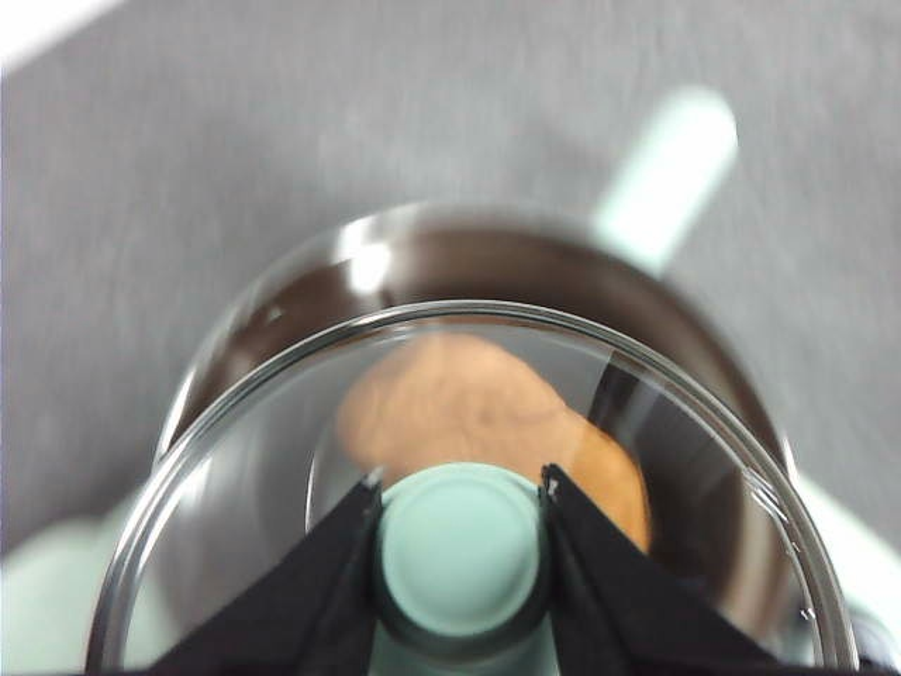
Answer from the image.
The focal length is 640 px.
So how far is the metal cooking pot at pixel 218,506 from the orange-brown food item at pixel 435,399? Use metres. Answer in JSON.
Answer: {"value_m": 0.059}
